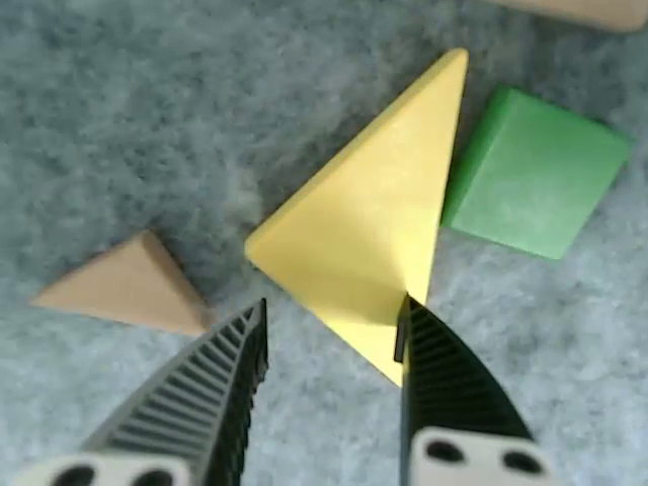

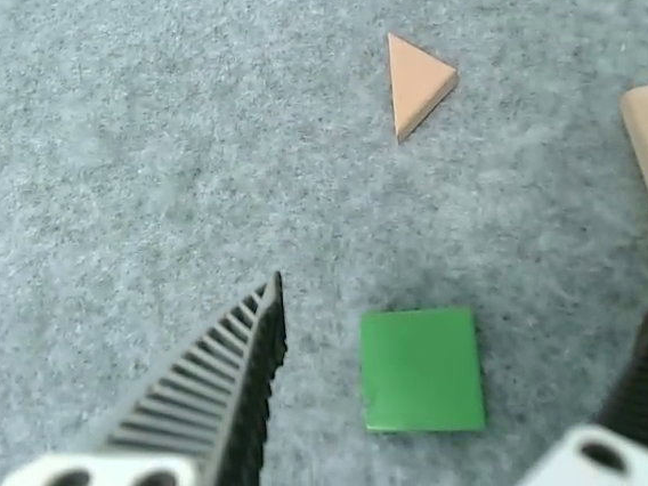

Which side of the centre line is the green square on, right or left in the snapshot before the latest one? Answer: right
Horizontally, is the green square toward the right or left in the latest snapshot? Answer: right
